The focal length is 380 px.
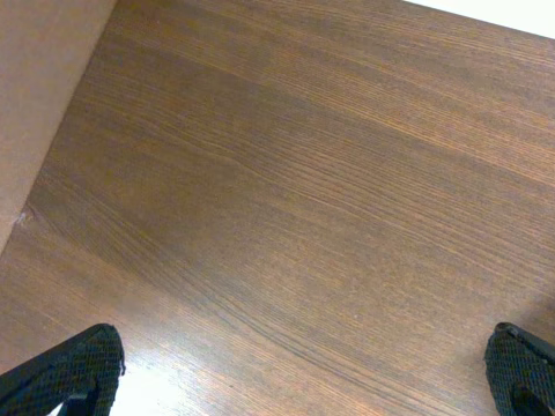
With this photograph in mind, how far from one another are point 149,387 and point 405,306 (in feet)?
1.013

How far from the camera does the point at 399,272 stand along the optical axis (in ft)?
1.262

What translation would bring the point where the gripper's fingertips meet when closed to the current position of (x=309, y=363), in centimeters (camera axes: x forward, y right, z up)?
(30.4, 2.7, -13.2)

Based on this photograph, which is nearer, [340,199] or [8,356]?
[340,199]

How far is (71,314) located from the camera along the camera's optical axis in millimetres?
492

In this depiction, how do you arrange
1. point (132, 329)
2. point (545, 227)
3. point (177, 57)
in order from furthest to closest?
point (177, 57) > point (132, 329) > point (545, 227)

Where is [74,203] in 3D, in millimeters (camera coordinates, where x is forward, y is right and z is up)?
(513, -265, 5)

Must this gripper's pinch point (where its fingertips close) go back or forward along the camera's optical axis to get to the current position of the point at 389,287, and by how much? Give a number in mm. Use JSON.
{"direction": "forward", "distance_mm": 291}

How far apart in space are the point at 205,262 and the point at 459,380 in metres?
0.299

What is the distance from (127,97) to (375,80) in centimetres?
32.2

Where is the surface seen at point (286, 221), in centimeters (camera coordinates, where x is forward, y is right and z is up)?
(42.7, 1.1, -1.5)

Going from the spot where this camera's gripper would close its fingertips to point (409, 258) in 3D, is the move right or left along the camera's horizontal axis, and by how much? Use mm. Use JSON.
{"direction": "right", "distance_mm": 132}

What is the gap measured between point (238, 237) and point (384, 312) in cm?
18.2

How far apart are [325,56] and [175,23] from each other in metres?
0.213

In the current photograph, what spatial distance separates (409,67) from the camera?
16.16 inches

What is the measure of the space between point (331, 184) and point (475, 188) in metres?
0.152

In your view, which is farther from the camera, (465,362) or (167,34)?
(167,34)

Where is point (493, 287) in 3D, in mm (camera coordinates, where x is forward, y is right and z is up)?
(357, 215, -79)

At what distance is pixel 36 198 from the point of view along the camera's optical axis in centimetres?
53.3

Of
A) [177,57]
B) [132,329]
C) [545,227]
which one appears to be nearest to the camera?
[545,227]

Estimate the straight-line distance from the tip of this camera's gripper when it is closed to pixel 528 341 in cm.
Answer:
5.1

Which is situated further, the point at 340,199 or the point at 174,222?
the point at 174,222

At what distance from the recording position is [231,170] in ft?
1.492

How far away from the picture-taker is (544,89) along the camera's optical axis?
1.203 feet

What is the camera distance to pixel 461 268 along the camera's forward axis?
1.206 ft

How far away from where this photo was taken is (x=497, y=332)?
0.087 m

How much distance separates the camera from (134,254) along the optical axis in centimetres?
47.7
